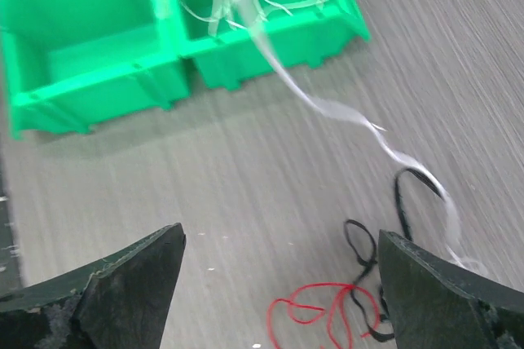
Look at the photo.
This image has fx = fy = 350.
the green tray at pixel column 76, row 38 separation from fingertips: 371 millimetres
